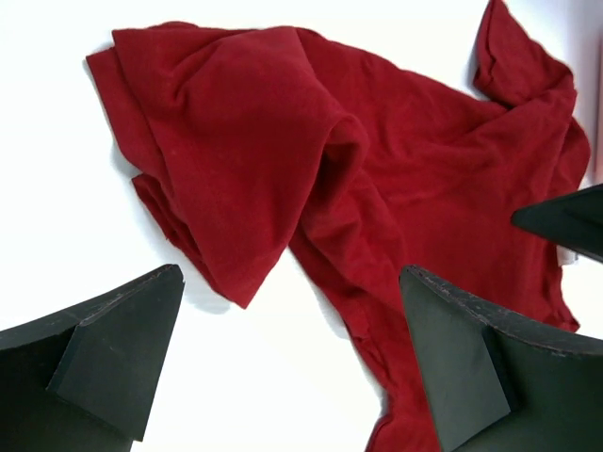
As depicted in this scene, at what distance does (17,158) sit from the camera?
0.697ft

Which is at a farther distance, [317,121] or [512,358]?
[317,121]

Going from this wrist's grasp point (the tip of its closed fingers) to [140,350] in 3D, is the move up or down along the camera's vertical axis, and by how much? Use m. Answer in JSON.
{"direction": "down", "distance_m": 0.021}

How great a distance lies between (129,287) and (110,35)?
20.7cm

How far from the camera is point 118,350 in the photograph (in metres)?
0.100

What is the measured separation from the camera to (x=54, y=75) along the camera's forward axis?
22.4cm

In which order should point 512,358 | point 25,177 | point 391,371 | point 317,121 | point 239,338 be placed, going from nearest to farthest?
point 512,358 < point 317,121 < point 25,177 < point 239,338 < point 391,371

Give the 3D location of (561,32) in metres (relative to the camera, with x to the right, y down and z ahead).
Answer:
(0.354, -0.274, 0.502)

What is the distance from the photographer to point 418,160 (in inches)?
13.42

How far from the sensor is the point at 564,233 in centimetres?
27.4

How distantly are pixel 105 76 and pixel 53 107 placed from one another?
0.037 meters

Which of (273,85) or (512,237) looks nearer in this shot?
(273,85)

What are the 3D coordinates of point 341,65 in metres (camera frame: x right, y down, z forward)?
(0.030, -0.135, 0.300)

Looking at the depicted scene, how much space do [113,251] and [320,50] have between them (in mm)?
212

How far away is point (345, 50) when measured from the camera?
302mm

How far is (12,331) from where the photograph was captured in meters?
0.081

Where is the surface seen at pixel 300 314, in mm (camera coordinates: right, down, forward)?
(-3, 65, 288)

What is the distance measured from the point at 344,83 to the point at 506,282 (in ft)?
0.876

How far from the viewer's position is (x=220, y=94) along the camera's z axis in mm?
224

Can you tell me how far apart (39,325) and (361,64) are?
30.3 cm

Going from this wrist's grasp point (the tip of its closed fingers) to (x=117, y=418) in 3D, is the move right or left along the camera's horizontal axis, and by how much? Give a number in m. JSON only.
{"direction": "left", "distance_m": 0.045}

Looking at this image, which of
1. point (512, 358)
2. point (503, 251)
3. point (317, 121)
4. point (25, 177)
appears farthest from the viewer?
point (503, 251)

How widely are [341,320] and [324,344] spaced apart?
2.4 cm

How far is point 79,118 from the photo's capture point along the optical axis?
22.9cm

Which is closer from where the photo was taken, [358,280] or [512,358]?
[512,358]

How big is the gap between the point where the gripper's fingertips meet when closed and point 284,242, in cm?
6.8

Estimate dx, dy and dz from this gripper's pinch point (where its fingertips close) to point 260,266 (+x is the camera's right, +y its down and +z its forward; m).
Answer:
(-0.020, 0.005, 0.073)
